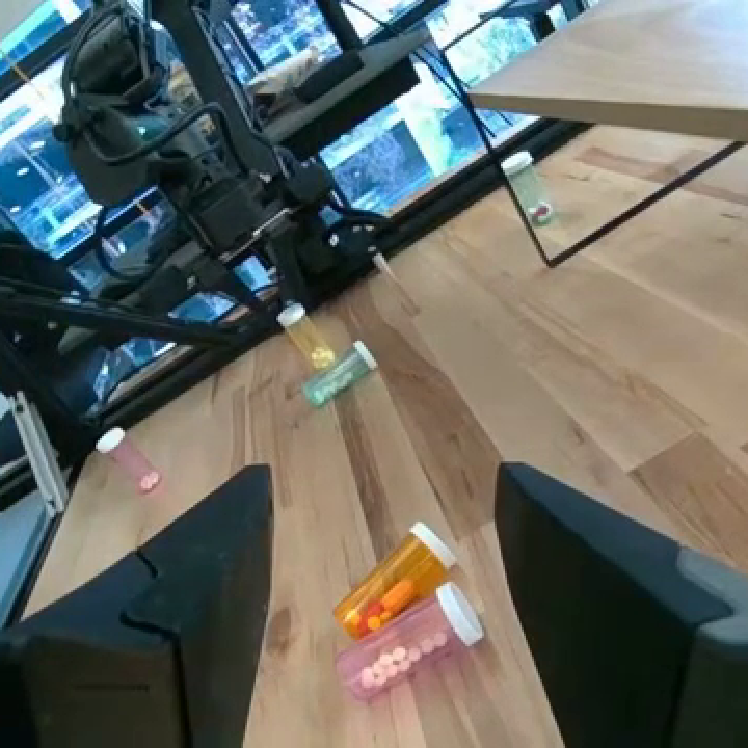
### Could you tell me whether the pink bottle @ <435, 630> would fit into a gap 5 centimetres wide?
yes

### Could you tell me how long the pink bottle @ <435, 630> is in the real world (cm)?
6.8 centimetres

